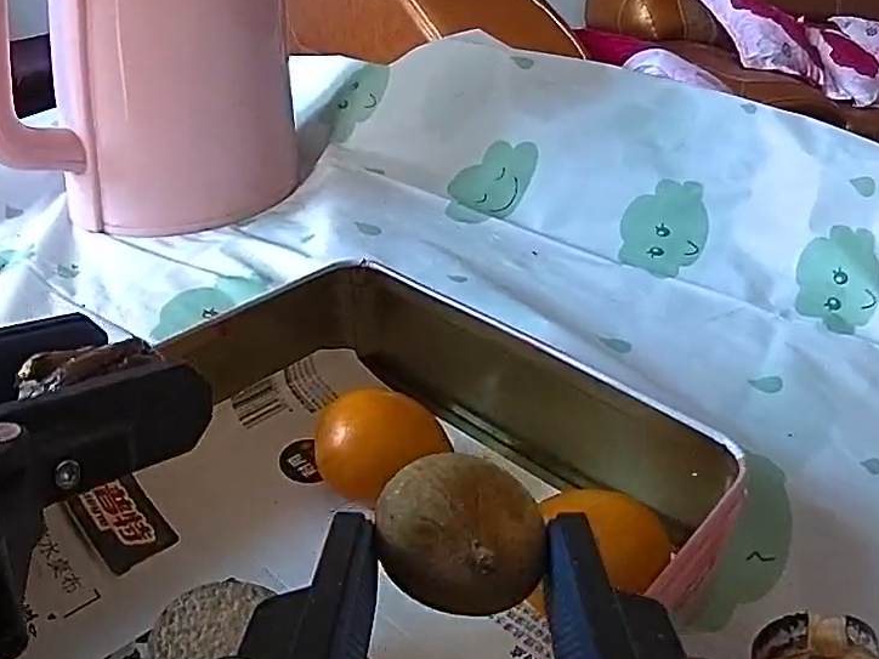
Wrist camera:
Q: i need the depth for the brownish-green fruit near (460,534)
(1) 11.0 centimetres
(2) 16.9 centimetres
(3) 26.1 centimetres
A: (1) 11.0 centimetres
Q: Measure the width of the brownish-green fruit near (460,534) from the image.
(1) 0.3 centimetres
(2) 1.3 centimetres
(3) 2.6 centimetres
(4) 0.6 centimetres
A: (3) 2.6 centimetres
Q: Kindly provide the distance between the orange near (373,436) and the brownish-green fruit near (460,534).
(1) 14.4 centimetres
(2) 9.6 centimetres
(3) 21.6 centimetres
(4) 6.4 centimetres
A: (2) 9.6 centimetres
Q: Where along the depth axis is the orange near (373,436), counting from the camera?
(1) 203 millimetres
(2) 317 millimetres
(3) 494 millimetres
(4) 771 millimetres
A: (1) 203 millimetres
